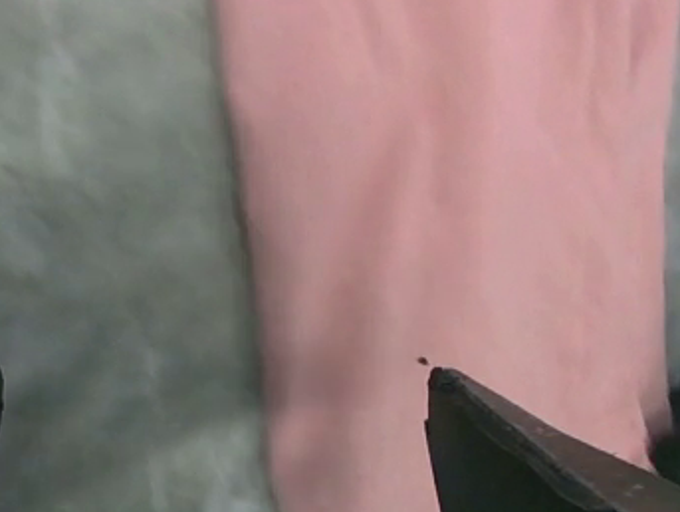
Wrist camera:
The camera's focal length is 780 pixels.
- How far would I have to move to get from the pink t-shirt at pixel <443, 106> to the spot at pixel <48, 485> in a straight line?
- 15.7 centimeters
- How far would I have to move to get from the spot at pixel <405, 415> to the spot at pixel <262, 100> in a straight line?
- 10.8 centimeters
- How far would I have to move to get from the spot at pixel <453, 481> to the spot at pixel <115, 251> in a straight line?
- 9.6 centimeters
